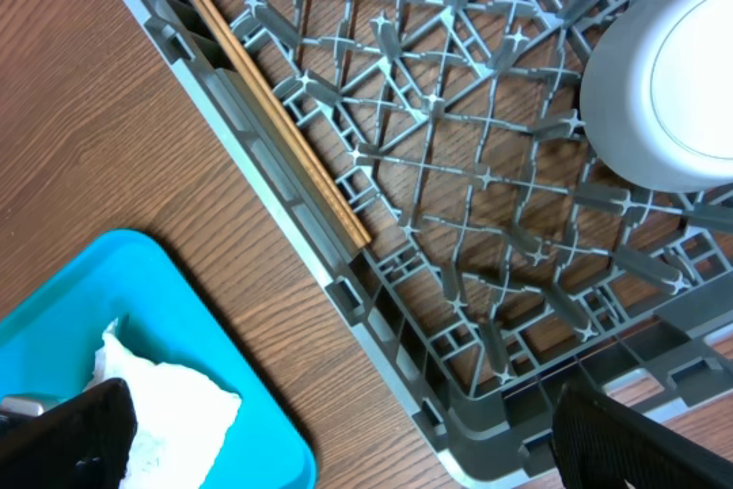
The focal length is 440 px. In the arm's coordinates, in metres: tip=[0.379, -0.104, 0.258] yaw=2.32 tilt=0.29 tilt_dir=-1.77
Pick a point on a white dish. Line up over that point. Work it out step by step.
White dish: at (692, 95)
Going straight down, the gripper lands at: (401, 224)
Gap right in the image ≈ 0.141 m
Gap up in the image ≈ 0.082 m
Image right, in the arm's axes = (cos(yaw), sin(yaw)) = (cos(2.32), sin(2.32)) = (-0.681, 0.732)
Image up, in the arm's axes = (-sin(yaw), cos(yaw)) = (-0.732, -0.681)
Move = gap right · image right + gap up · image up = 0.141 · (-0.681, 0.732) + 0.082 · (-0.732, -0.681) = (-0.156, 0.047) m
New position = tip + move = (0.379, -0.104) + (-0.156, 0.047) = (0.223, -0.057) m
Length of the move = √((-0.156)² + 0.047²) = 0.163 m
Lined up before moving (within 0.02 m)? 0.163 ≥ 0.02, so no
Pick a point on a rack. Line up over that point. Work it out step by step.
Rack: at (482, 204)
Going straight down, the gripper lands at: (401, 224)
Gap right in the image ≈ 0.060 m
Gap up in the image ≈ 0.016 m
Image right, in the arm's axes = (cos(yaw), sin(yaw)) = (cos(2.32), sin(2.32)) = (-0.681, 0.732)
Image up, in the arm's axes = (-sin(yaw), cos(yaw)) = (-0.732, -0.681)
Move = gap right · image right + gap up · image up = 0.060 · (-0.681, 0.732) + 0.016 · (-0.732, -0.681) = (-0.053, 0.033) m
New position = tip + move = (0.379, -0.104) + (-0.053, 0.033) = (0.326, -0.071) m
Length of the move = √((-0.053)² + 0.033²) = 0.062 m
Lined up before moving (within 0.02 m)? 0.062 ≥ 0.02, so no
